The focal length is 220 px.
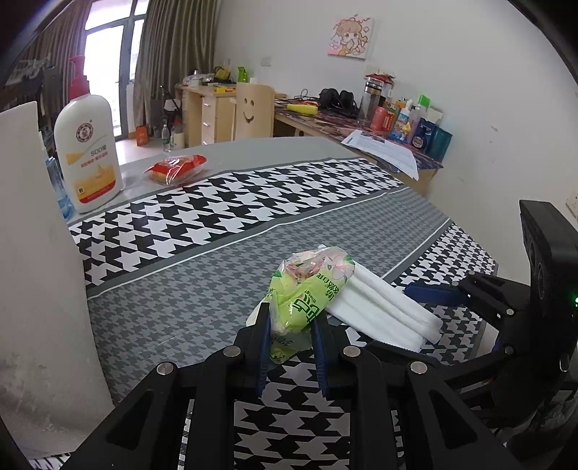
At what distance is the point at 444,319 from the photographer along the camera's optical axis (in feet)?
0.565

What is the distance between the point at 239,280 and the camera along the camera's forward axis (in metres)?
0.170

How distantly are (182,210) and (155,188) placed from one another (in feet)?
0.238

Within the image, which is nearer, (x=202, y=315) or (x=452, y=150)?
(x=202, y=315)

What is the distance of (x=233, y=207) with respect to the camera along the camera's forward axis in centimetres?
23.6

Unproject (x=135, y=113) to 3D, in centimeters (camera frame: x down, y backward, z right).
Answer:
(-192.6, -207.8, -216.2)

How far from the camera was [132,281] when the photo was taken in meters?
0.148

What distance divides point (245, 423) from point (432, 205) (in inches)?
17.04

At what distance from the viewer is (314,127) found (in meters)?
0.591

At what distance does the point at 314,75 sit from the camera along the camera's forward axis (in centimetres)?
110.9

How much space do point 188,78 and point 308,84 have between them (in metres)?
1.681

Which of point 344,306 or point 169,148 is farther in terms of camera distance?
point 169,148

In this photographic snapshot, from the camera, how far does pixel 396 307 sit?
149 millimetres

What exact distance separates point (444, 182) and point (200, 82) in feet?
7.701

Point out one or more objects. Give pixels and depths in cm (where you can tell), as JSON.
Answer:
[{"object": "red snack packet", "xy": [176, 168], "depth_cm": 23.9}, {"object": "green flowered tissue wrapper", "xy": [307, 289], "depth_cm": 10.8}, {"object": "houndstooth tablecloth", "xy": [216, 224], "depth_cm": 21.2}, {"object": "red pump", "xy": [79, 86]}, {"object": "white board", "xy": [32, 253]}]

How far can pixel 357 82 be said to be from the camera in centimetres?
91.1

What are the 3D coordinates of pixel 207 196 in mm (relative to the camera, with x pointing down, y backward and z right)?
(-64, -242, -97)

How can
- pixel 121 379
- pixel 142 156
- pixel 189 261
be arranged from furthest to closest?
pixel 142 156
pixel 189 261
pixel 121 379
